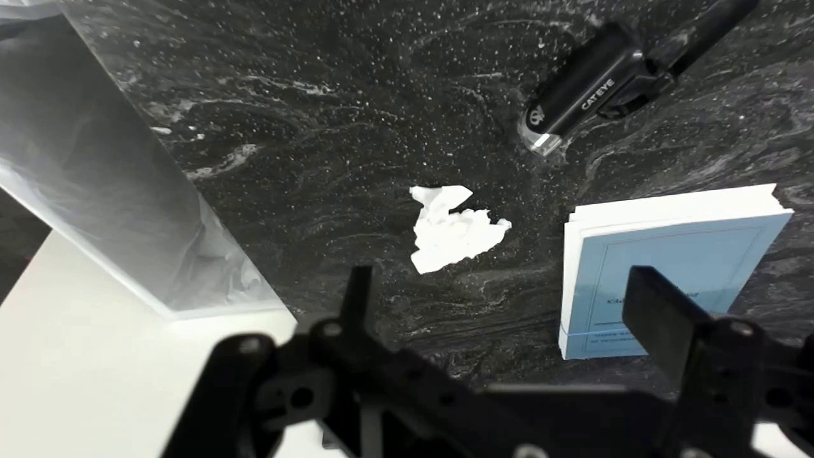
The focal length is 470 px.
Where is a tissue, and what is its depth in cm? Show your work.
Position in the image: (456, 236)
Edge pixels: (414, 230), (508, 228)
Span in the image = sqrt((508 - 414)^2 + (230 - 228)^2) = 94 px
True span: about 8.1 cm
Distance = focal length * true span / span in the image = 470 * 8.1 / 94 = 40.5 cm
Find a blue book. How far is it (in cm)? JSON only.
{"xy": [699, 234], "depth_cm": 38.9}
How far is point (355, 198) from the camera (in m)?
0.369
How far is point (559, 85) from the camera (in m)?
0.283
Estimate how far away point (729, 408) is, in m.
0.082
